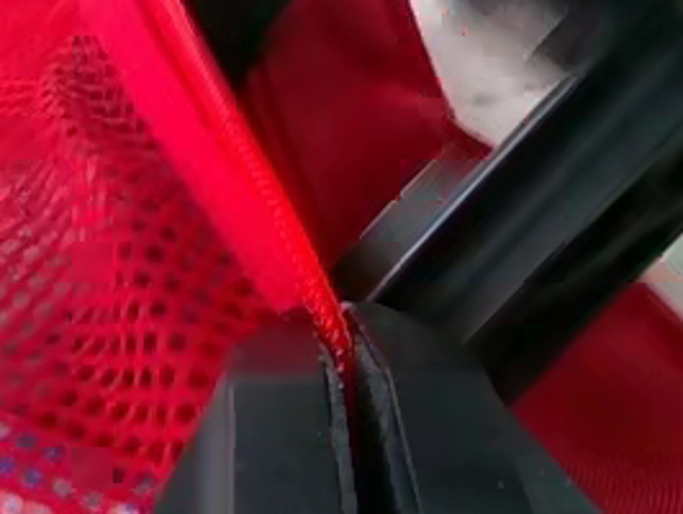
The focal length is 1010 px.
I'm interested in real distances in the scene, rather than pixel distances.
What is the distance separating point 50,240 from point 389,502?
0.248ft

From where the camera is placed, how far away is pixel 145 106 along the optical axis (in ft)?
0.438

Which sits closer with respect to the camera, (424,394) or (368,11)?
(424,394)

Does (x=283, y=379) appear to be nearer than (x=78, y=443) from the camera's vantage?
Yes

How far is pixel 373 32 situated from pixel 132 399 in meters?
0.101

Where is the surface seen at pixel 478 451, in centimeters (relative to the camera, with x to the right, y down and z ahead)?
(0.9, 1.3, 7.0)

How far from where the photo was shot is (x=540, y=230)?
0.355ft

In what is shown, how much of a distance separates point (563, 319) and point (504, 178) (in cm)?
1.7

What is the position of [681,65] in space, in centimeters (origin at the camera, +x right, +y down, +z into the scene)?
(3.4, -1.9, 10.4)

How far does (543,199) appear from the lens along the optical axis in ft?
0.356

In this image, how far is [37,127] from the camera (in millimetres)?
155

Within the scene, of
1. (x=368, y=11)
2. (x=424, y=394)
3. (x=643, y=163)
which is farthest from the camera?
(x=368, y=11)

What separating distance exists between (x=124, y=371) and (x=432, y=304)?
0.118 feet

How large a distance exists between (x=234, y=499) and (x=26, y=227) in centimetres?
8.0

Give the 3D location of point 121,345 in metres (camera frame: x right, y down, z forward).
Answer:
(-0.026, 0.010, 0.116)

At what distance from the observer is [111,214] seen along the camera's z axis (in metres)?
0.127

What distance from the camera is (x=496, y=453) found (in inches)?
2.76

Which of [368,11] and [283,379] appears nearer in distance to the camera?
[283,379]

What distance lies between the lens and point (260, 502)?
2.52 inches

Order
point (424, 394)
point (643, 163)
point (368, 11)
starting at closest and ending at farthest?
point (424, 394) → point (643, 163) → point (368, 11)

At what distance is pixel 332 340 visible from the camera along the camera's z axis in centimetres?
9.3

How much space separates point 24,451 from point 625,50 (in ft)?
0.258

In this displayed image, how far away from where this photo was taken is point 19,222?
13.4 centimetres
